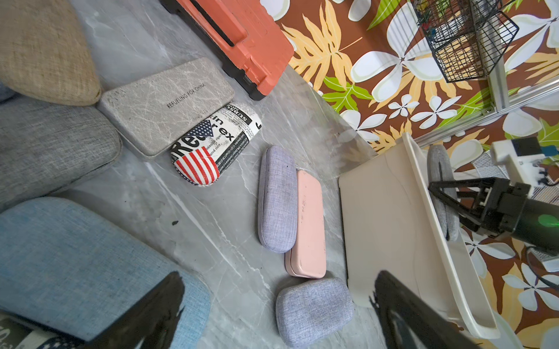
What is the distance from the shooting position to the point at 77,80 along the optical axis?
0.150 metres

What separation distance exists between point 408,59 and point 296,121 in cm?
38.7

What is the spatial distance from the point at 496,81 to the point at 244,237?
810mm

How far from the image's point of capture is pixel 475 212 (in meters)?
0.286

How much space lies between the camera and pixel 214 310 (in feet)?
0.684

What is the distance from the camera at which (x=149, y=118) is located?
0.201 metres

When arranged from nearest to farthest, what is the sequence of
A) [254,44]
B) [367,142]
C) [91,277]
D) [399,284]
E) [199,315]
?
[399,284], [91,277], [199,315], [254,44], [367,142]

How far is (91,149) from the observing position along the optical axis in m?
0.158

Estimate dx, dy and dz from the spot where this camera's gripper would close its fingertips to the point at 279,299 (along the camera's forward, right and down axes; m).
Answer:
(0.152, 0.001, 0.100)

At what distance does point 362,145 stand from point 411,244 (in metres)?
0.484

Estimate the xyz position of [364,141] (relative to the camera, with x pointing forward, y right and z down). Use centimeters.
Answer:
(77.3, 34.2, -11.6)

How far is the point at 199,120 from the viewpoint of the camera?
24.3 cm

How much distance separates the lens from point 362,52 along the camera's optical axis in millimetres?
546

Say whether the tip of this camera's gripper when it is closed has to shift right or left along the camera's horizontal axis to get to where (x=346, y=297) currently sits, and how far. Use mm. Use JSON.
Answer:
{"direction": "right", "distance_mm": 109}

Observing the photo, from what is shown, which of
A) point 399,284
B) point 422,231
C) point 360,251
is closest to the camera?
point 399,284

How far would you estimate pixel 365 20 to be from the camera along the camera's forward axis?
48.5cm

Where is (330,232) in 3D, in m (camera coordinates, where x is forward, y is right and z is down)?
(0.403, 0.109, 0.116)

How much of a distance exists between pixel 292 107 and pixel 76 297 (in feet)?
1.467

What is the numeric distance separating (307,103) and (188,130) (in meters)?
0.382

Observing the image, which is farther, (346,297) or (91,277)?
(346,297)

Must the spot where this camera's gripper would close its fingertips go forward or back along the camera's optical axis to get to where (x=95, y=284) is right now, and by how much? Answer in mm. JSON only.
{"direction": "forward", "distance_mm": 36}

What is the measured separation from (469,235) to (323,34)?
715 mm

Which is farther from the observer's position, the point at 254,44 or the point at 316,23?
the point at 316,23

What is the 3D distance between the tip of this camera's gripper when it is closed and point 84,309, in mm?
132

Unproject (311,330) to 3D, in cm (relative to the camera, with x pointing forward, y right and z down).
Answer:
(24.1, 4.1, 18.3)

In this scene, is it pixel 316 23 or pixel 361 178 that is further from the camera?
pixel 316 23

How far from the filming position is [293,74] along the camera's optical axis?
53.5 centimetres
